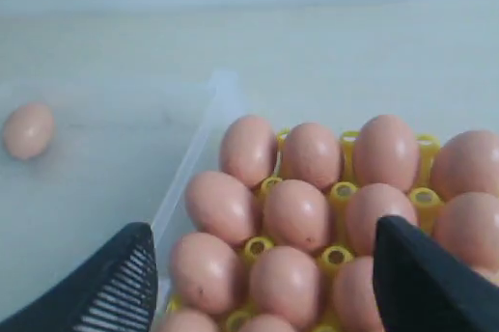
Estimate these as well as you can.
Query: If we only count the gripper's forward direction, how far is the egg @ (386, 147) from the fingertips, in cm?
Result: 17.0 centimeters
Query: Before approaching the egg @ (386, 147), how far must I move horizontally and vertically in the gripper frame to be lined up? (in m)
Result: 0.081 meters right, then 0.045 meters down
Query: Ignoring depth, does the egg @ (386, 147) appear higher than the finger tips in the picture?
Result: yes
